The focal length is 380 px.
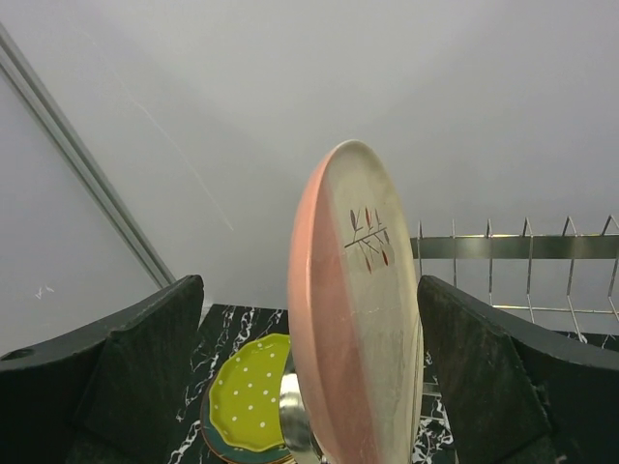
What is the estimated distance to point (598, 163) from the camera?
43.3 cm

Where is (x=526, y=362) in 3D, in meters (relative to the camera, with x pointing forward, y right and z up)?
(0.073, 0.042, -0.025)

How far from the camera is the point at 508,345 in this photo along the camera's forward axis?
81 millimetres

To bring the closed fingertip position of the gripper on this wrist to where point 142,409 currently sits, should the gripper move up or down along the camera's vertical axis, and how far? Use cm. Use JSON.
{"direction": "down", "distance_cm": 2.6}

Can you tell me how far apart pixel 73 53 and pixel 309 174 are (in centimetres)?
36.9

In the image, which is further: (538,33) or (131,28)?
(131,28)

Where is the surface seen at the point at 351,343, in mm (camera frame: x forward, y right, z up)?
(185, 19, -53)

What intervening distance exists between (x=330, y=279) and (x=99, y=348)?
4.27 inches

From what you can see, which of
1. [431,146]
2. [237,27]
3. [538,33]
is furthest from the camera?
[431,146]

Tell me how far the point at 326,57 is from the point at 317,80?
30 millimetres

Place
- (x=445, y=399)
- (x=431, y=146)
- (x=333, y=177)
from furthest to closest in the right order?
(x=431, y=146)
(x=333, y=177)
(x=445, y=399)

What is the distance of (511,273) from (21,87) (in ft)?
2.60

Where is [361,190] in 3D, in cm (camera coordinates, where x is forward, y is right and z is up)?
(23.7, 3.0, 2.8)

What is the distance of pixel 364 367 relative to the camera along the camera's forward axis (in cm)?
19.6

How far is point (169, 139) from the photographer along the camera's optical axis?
0.58 metres

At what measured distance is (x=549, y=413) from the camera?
0.07 meters

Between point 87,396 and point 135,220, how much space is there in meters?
0.74

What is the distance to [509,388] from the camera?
0.08 metres

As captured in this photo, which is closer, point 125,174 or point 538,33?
point 538,33

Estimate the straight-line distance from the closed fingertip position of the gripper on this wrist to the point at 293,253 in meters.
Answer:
0.02

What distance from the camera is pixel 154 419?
0.341ft

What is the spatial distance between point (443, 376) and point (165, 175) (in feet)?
2.00

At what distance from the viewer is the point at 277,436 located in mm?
537

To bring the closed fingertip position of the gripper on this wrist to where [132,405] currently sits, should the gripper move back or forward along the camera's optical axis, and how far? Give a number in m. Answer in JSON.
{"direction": "back", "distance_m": 0.057}

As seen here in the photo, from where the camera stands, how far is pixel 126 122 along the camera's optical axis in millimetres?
580

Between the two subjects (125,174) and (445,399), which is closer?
(445,399)

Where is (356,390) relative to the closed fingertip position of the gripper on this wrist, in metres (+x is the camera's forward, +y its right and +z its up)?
(0.035, 0.023, -0.056)
